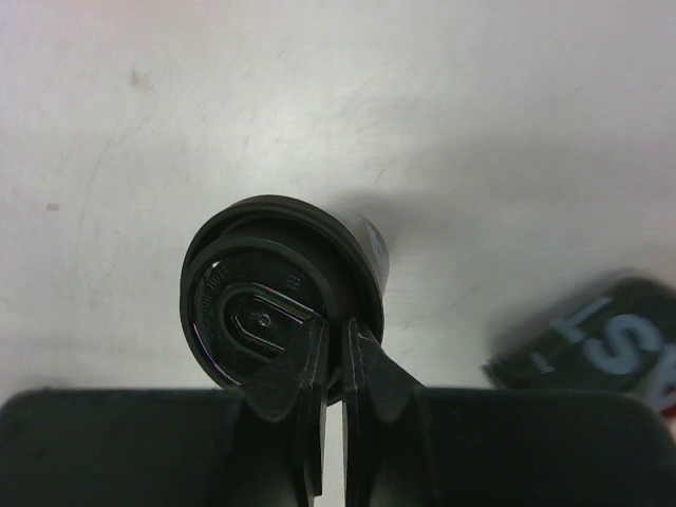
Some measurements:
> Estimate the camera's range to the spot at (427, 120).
That's 10.2 in.
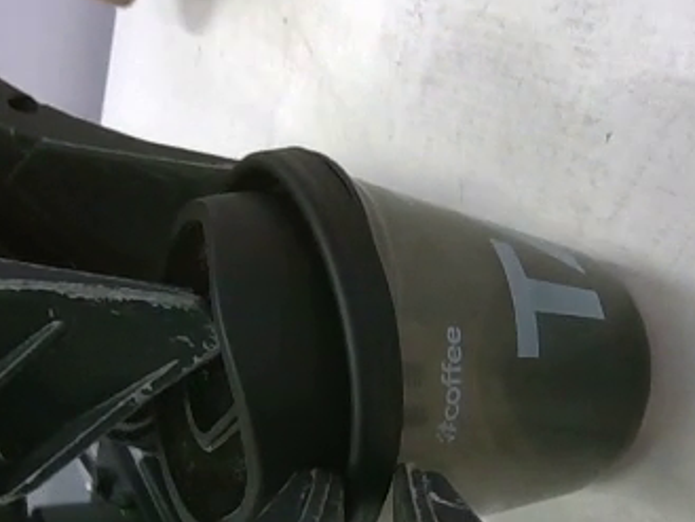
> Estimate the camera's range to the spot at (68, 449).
That's 7.4 in.
